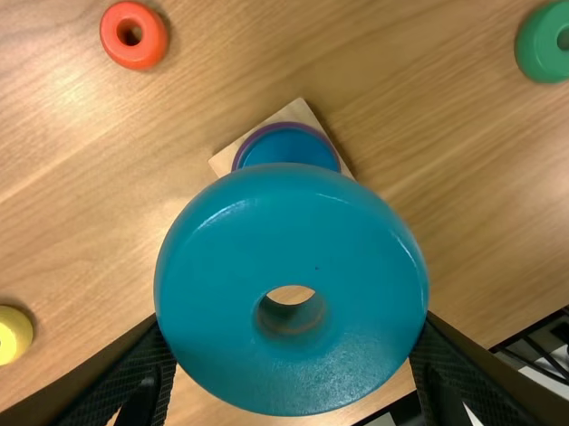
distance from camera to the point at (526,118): 28.5 cm
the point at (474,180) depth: 29.4 cm
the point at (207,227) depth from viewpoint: 6.6 cm
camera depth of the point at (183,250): 6.8 cm
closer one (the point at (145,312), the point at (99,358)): the point at (99,358)
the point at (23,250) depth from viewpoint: 28.5 cm
